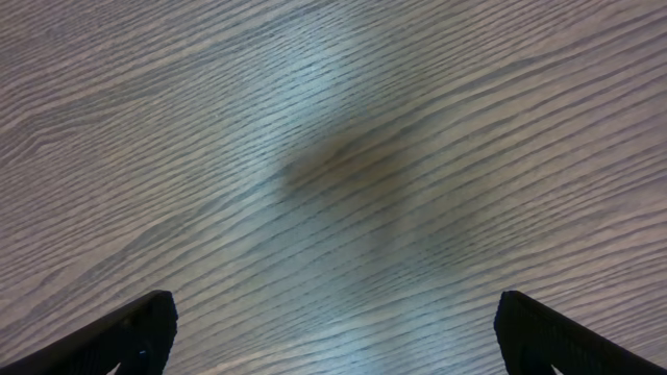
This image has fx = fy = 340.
Measured from the camera, the spot at pixel (74, 216) is 9 inches away.
The scene depth at the spot at pixel (62, 159) is 9 inches.
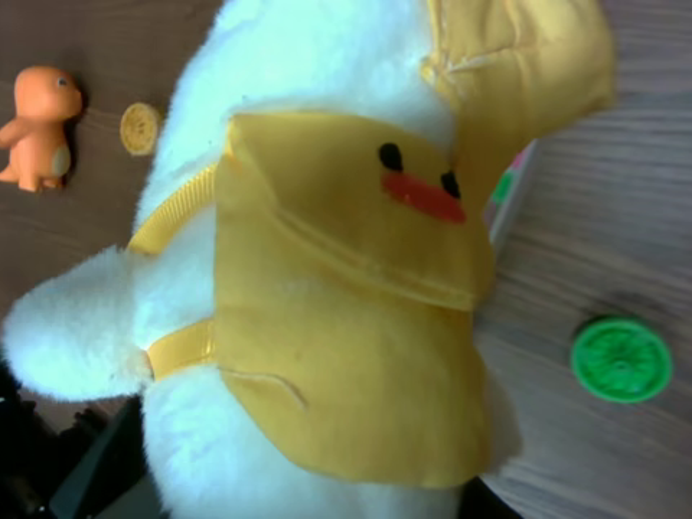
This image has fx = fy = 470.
Measured from the camera, the spot at pixel (571, 388) is 13 inches away.
The scene depth at the spot at pixel (552, 271) is 13 inches.
